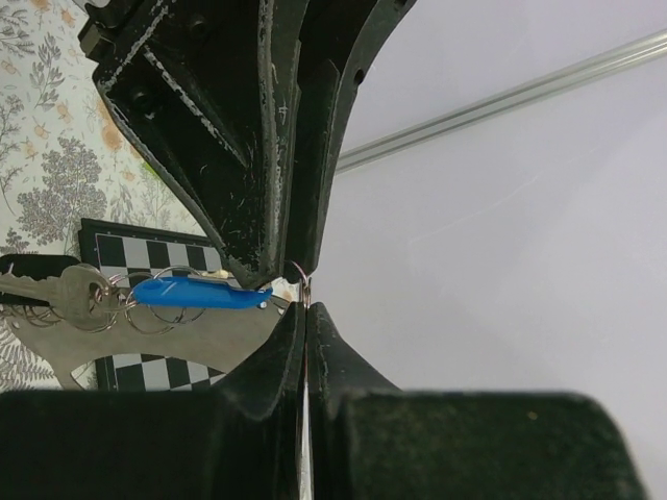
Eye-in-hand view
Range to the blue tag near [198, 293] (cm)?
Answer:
Depth: 15.2 centimetres.
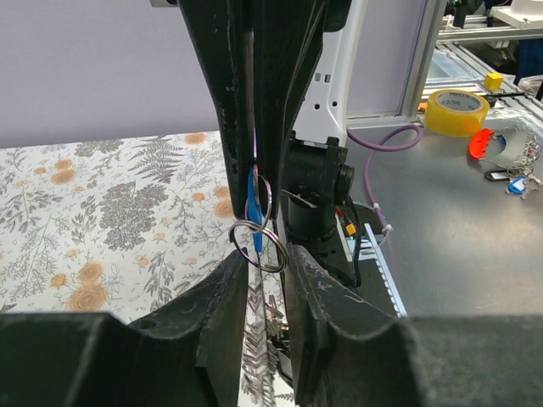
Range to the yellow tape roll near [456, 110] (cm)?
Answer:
Depth: 65.3 centimetres.
